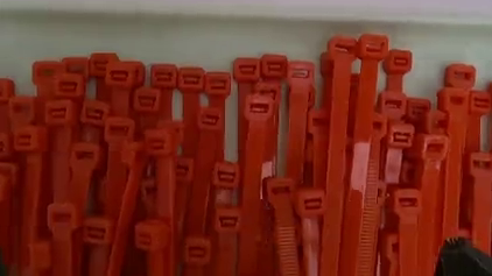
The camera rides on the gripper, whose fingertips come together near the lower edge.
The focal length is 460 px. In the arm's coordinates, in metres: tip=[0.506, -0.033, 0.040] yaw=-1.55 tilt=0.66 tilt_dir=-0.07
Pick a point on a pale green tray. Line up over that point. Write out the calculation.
Pale green tray: at (187, 26)
Going straight down, the gripper lands at: (210, 239)
Error right in the image ~ -0.008 m
Error up in the image ~ 0.073 m
Image right, in the arm's axes = (cos(yaw), sin(yaw)) = (cos(-1.55), sin(-1.55)) = (0.021, -1.000)
Image up, in the arm's axes = (-sin(yaw), cos(yaw)) = (1.000, 0.021)
Move = error right * image right + error up * image up = -0.008 * (0.021, -1.000) + 0.073 * (1.000, 0.021) = (0.073, 0.010) m
Target = tip + move = (0.506, -0.033) + (0.073, 0.010) = (0.579, -0.023) m
Distance to move = sqrt(0.073**2 + 0.010**2) = 0.074 m
Lined up before moving (within 0.02 m)? 0.074 >= 0.02, so no
